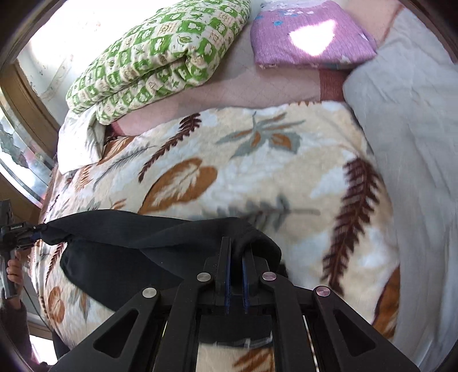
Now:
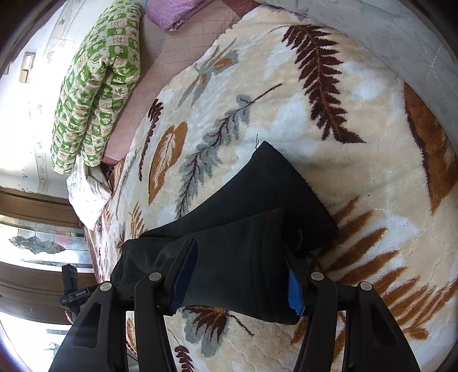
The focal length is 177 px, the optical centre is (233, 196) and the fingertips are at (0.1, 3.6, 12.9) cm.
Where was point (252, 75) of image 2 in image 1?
[302, 181]
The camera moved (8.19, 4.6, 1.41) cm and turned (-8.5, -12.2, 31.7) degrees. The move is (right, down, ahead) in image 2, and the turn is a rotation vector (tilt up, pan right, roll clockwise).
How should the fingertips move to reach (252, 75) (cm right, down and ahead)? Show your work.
Match in image 1: (302, 181)
Lens distortion: large, but it has little effect on this depth
Without the rotation = (302, 181) rotated by (8.5, 12.2, -31.7) degrees = (322, 101)
Shift in x = 322 − 252 = 70 px
Pixels from centre = 322 − 233 = 89 px
Depth = (focal length × move right − pixels from centre × move ahead) ÷ shift = (177 × 8.19 − 89 × 1.41) ÷ 70 = (1449.63 − 125.49) ÷ 70 = 1324.14 ÷ 70 = 18.9 cm
Right of the camera ≈ 2.5 cm
Down from the camera ≈ -15.9 cm
From the fingertips = (right, down, depth) − fingertips = (2.5, -15.9, 18.9) − (0.1, 3.6, 12.9) = (2.4, -19.5, 6.0) cm
Between the fingers? no
